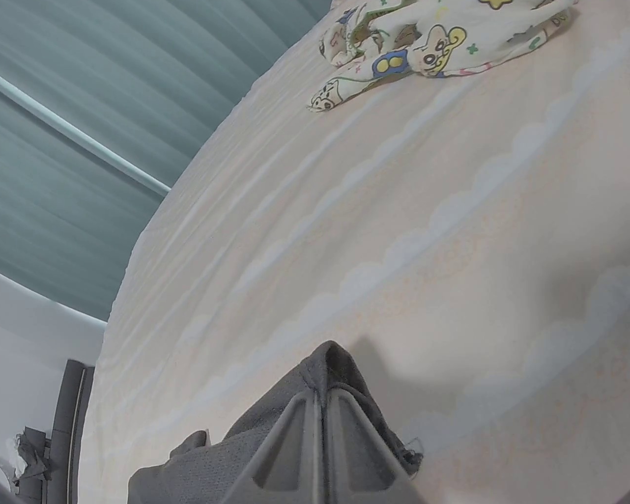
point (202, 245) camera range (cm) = 34
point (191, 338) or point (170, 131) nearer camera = point (191, 338)
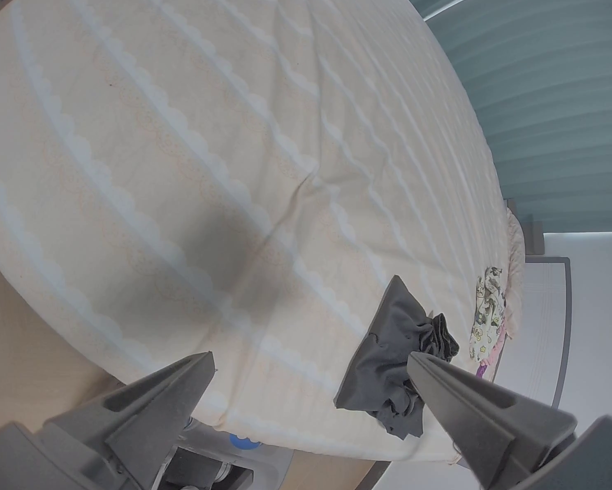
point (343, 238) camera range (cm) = 24
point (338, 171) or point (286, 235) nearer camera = point (286, 235)
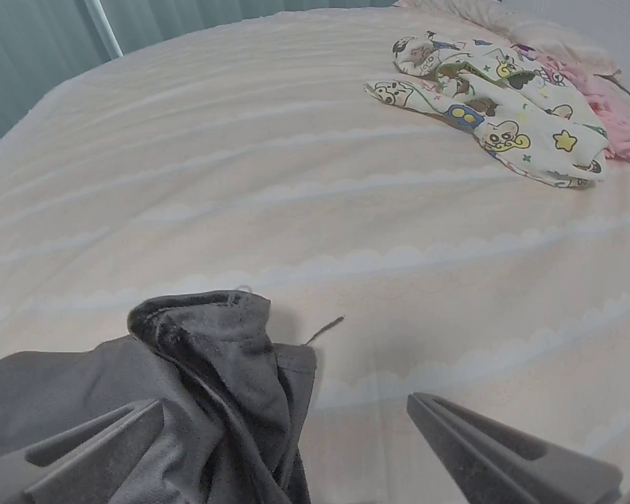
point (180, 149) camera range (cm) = 27
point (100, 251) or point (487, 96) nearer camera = point (100, 251)
